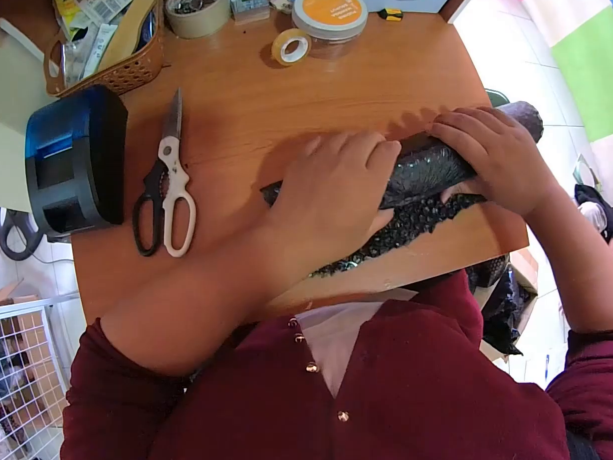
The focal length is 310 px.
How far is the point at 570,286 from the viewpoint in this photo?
0.240 m

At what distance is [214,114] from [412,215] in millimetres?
259

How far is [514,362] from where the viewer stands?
1.047 meters

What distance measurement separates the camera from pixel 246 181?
1.085 feet

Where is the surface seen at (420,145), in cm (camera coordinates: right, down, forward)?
(11.2, -8.6, 28.4)

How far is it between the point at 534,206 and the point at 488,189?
0.055 m

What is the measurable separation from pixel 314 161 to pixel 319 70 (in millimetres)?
185

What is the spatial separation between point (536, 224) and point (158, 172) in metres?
0.426

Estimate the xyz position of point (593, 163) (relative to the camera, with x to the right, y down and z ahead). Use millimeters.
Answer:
(1603, -416, 1130)

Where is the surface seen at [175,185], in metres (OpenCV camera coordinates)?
(-0.145, -0.050, 0.317)

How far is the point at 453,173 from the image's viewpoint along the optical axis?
0.940ft

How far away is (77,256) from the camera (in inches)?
12.28

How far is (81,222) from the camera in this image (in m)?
0.284

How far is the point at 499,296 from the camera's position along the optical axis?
28.34 inches

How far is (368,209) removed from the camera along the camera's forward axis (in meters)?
0.246

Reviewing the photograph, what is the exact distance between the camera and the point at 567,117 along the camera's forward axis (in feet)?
3.755

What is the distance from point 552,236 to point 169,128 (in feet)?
1.474
